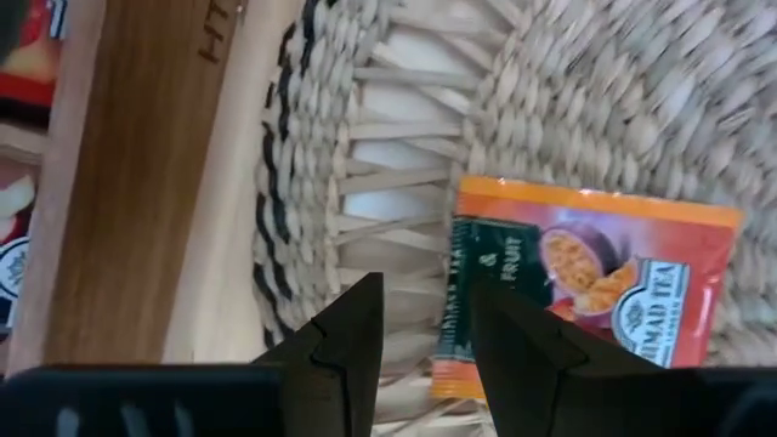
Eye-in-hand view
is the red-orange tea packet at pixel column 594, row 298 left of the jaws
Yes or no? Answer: No.
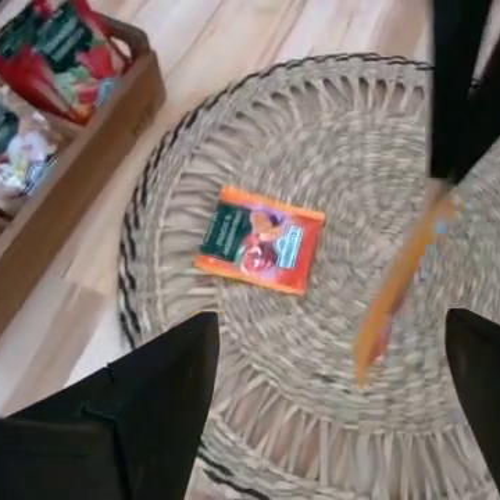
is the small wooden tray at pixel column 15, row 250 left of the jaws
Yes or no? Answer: Yes.
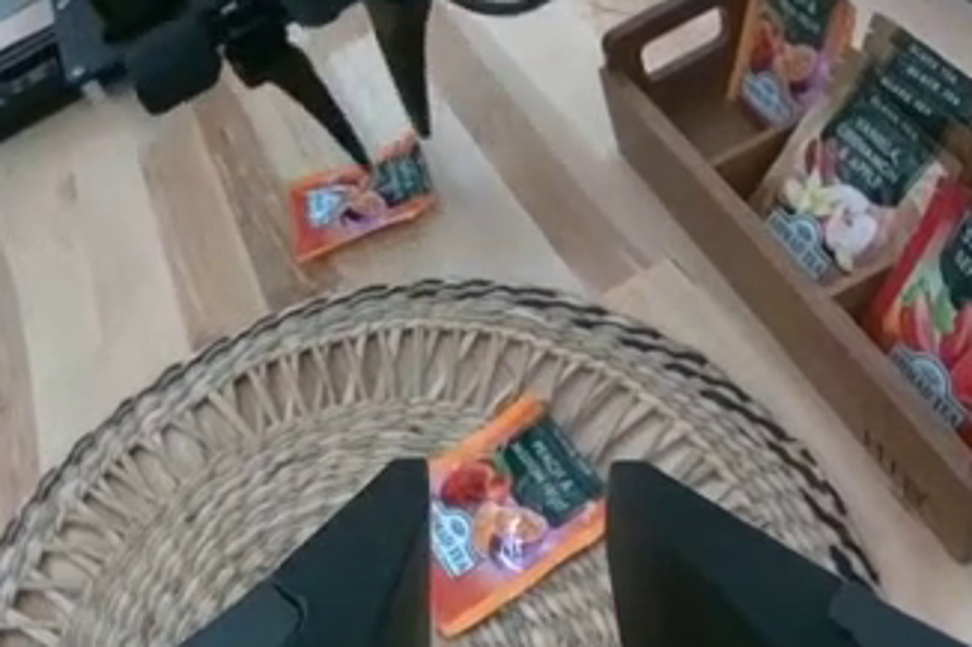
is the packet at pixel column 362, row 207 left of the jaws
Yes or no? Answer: Yes.
